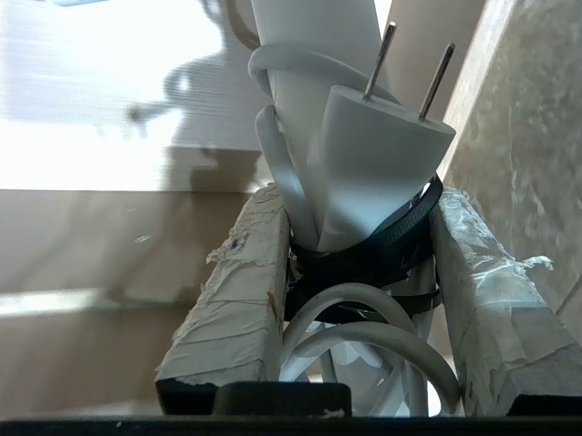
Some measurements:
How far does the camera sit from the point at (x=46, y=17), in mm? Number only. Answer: 254
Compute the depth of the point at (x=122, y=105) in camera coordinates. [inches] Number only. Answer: 11.5
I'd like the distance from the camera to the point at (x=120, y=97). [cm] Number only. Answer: 29.0
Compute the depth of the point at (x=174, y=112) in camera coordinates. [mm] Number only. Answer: 304
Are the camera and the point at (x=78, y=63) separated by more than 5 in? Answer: yes
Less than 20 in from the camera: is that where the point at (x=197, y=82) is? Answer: yes
